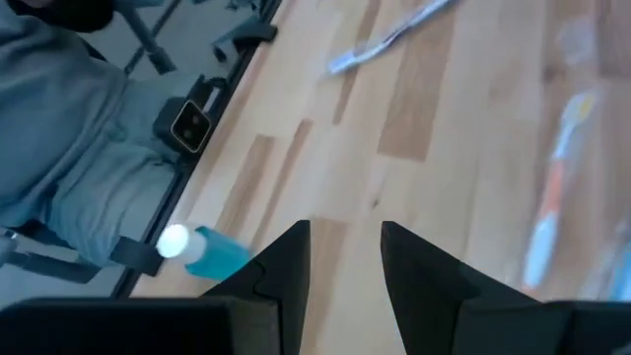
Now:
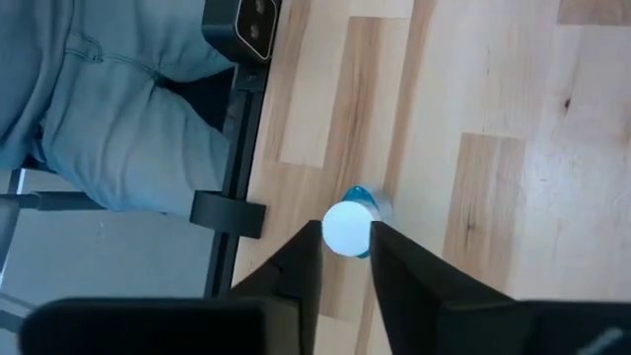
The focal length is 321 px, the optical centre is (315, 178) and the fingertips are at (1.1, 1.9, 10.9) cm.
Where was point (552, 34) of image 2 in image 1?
[373, 159]
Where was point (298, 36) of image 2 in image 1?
[222, 142]
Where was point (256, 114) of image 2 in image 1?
[181, 187]
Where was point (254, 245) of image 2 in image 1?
[149, 281]
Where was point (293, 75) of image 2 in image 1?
[212, 167]
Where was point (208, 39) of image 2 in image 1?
[157, 135]
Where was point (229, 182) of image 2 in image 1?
[148, 234]
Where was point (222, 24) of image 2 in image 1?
[165, 126]
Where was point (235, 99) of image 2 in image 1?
[172, 176]
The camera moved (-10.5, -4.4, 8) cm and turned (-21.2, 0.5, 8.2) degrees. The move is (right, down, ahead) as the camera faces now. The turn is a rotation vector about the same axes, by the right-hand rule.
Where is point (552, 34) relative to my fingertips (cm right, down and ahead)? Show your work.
Same point in image 1: (373, 159)
Lens distortion: small
Without the rotation = (373, 159) rotated by (21.2, -0.5, -8.2) degrees = (363, 22)
Parallax in x = 363 − 552 = -189 px
Pixels from centre = 363 − 315 = 48 px
Depth = (focal length × move right − pixels from centre × move ahead) / parallax = (321 × (-10.5) − 48 × 8) / (-189) = (-3370.5 − 384) / (-189) = -3754.5 / (-189) = 19.9 cm
Right of the camera ≈ 14.9 cm
Down from the camera ≈ -9.0 cm
Offset = (right, down, depth) − fingertips = (14.9, -9.0, 19.9) − (1.1, 1.9, 10.9) = (13.8, -10.9, 9.0) cm
Would closing now pinch that exact spot? no
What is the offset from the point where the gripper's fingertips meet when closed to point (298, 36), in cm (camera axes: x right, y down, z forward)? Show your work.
Same point in image 1: (222, 142)
Lens distortion: small
Without the rotation = (222, 142) rotated by (21.2, -0.5, -8.2) degrees = (194, 27)
Parallax in x = 194 − 298 = -104 px
Pixels from centre = 194 − 315 = -121 px
Depth = (focal length × move right − pixels from centre × move ahead) / parallax = (321 × (-10.5) − (-121) × 8) / (-104) = (-3370.5 − (-968)) / (-104) = -2402.5 / (-104) = 23.1 cm
Right of the camera = (x − centre x) × depth / focal length = (298 − 315) × 23.1 / 321 = -1.2 cm
Down from the camera = (y − centre y) × depth / focal length = (36 − 178) × 23.1 / 321 = -10.2 cm
Offset = (right, down, depth) − fingertips = (-1.2, -10.2, 23.1) − (1.1, 1.9, 10.9) = (-2.3, -12.1, 12.2) cm
Would closing now pinch that exact spot? no
